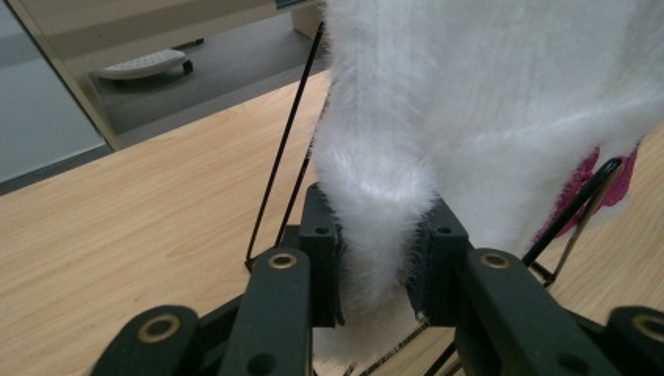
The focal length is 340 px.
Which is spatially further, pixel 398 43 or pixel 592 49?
pixel 592 49

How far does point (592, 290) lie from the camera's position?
0.846 feet

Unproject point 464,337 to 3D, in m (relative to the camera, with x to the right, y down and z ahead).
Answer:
(0.028, 0.031, 0.071)

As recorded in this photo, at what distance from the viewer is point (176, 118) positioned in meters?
1.450

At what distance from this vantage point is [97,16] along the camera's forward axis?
3.423 feet

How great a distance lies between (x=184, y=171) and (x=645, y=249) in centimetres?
43.5

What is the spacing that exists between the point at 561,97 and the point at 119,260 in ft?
1.088

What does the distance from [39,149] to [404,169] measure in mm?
1448

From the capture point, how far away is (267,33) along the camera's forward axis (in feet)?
6.513

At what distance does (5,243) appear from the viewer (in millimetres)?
312

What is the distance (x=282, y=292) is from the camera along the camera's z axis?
2.43 inches

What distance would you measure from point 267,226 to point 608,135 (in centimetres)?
25.5

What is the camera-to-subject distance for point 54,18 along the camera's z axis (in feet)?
3.233

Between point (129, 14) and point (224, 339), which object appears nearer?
point (224, 339)

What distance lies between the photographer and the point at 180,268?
28.7 centimetres

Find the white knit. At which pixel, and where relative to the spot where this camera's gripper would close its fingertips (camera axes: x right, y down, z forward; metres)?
[376, 206], offset (0.001, -0.003, -0.033)

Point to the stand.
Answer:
(281, 157)

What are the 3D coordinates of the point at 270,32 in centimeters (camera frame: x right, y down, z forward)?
(-36.6, -92.0, 199.4)

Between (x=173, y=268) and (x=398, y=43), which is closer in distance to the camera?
(x=398, y=43)
